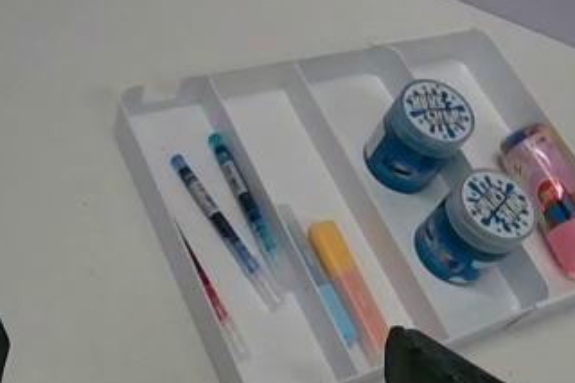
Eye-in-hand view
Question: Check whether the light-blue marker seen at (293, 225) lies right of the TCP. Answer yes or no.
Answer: Yes

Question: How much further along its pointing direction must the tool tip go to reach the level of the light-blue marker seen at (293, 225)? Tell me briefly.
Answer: Around 282 mm forward.

